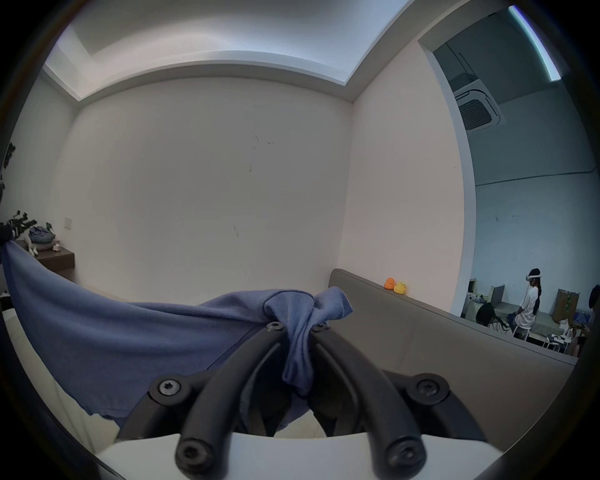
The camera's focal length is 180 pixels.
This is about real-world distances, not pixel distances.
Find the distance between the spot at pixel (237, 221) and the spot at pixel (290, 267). 17.1in.
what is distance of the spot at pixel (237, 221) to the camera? 40.7in.
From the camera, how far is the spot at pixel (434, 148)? 18.8in.
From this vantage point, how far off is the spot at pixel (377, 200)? 33.1in.
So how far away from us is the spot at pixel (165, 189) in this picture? 35.8in.
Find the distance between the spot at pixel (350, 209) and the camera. 44.1in.
